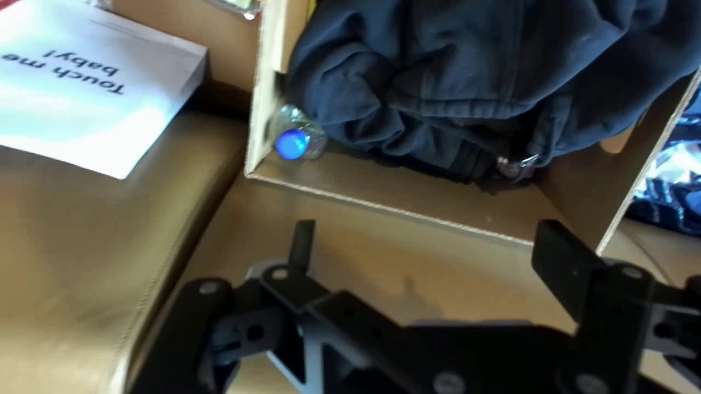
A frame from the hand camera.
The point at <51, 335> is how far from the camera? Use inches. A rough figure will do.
12 in

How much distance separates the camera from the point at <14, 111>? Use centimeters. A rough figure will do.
43 cm

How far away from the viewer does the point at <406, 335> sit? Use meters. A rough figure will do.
0.09 m

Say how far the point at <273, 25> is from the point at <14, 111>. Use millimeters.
291 mm

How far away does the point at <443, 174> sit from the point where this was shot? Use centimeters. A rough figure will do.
54 cm

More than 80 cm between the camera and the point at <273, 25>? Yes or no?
no

